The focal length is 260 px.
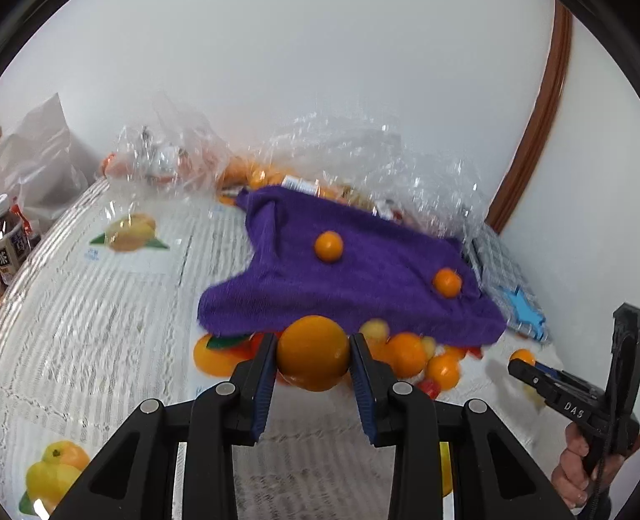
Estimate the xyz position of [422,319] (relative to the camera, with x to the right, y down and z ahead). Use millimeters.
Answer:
(97, 55, 224)

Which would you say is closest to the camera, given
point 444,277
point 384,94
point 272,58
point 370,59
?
point 444,277

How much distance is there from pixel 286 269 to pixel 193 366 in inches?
5.35

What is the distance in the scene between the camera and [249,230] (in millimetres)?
269

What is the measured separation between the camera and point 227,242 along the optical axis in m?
0.262

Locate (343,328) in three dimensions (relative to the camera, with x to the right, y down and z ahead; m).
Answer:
(0.020, 0.057, 0.208)

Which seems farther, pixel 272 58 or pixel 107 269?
pixel 272 58

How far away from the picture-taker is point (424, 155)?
42.7 cm

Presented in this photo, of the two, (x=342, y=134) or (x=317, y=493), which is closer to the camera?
(x=317, y=493)

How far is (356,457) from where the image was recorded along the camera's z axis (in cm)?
12.8

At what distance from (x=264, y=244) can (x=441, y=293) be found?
0.798 ft

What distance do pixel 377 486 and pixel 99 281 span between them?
25.7 cm

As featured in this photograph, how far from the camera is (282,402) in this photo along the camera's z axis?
14.5 centimetres

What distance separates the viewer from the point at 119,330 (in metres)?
0.133

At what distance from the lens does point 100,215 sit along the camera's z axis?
208mm

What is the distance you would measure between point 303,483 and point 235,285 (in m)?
0.138

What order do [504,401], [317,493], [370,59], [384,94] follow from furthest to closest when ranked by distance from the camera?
1. [384,94]
2. [370,59]
3. [504,401]
4. [317,493]

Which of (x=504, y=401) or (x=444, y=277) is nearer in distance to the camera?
(x=504, y=401)

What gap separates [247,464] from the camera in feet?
0.342

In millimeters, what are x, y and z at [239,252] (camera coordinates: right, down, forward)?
(-82, -8, 253)

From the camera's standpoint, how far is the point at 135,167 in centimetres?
23.2

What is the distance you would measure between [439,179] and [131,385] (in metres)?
0.530

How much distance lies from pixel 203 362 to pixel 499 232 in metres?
0.868
